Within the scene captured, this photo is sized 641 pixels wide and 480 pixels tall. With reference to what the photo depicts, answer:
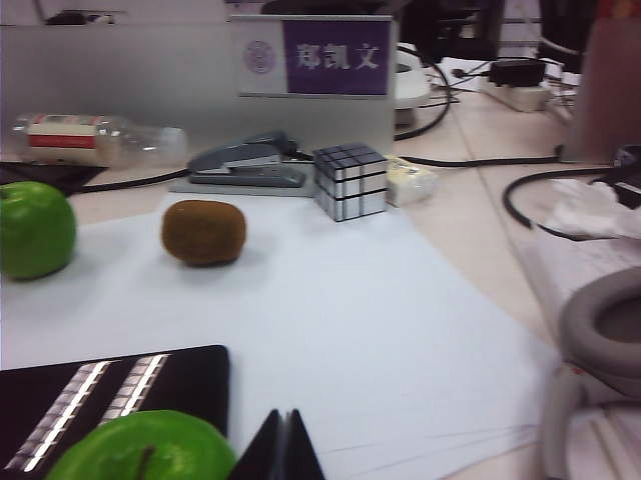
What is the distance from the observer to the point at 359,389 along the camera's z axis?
27.5 cm

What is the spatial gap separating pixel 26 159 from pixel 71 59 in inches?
5.51

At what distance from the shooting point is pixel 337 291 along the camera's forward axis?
0.36 metres

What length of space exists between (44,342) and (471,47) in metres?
3.46

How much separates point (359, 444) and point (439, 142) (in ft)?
1.58

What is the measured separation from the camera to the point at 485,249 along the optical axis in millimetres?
403

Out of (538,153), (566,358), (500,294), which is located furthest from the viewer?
(538,153)

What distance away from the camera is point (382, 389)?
0.901 feet

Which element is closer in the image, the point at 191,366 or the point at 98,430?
the point at 98,430

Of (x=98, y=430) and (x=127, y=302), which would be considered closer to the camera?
(x=98, y=430)

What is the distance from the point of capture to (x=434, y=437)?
24.7cm

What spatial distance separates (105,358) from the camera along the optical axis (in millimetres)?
304

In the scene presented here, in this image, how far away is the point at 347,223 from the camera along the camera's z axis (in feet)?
1.48

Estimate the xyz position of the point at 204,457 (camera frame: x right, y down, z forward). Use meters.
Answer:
(-0.047, 0.086, 0.179)

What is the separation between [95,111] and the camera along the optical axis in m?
0.60

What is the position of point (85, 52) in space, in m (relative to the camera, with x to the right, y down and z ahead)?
(-0.294, -0.228, 0.559)

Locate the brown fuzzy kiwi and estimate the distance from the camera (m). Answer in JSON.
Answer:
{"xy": [202, 233], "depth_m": 0.367}

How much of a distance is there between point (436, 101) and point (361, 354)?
0.62m
